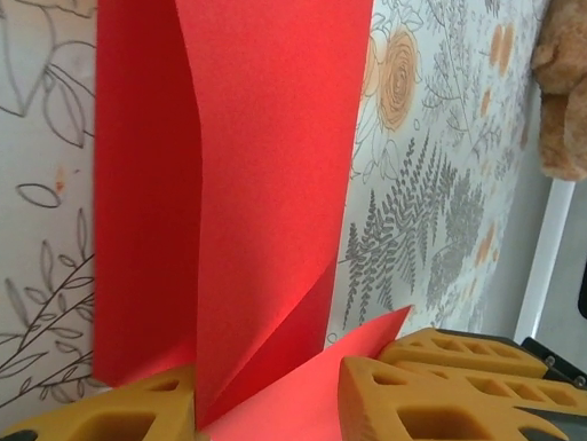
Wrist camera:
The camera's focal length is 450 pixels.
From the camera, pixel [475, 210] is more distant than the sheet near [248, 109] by 29 cm.
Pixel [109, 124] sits 8 cm from the camera.
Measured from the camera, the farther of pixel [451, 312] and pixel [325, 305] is pixel [451, 312].
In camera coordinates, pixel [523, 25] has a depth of 39 cm.
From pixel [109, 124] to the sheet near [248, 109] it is 3 cm.
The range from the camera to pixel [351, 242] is 18 cm.
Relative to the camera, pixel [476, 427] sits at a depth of 7 cm.
